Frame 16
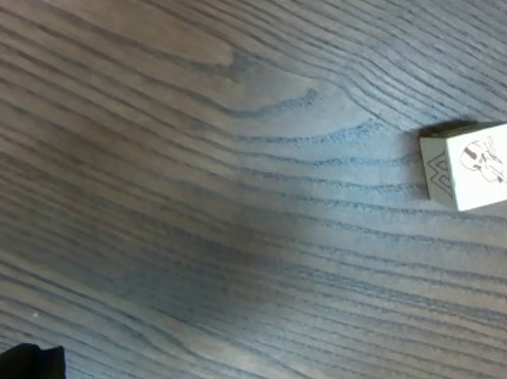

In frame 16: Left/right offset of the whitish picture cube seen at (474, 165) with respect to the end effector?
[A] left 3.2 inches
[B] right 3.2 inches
B
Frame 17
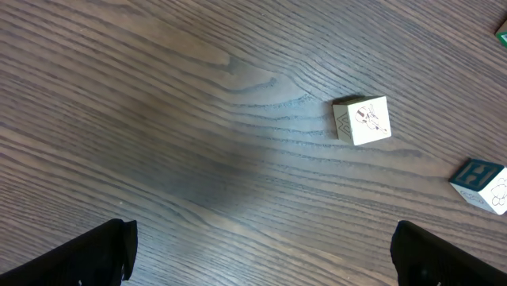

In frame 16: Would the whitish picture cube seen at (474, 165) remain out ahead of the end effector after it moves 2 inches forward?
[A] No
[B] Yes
B
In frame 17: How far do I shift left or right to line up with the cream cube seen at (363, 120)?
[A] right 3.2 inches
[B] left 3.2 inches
A
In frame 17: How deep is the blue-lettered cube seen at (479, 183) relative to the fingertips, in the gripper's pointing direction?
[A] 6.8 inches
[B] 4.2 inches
B
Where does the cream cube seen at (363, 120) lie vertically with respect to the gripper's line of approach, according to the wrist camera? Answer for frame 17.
up 0.2 inches
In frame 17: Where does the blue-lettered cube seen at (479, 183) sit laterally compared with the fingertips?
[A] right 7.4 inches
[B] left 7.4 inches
A
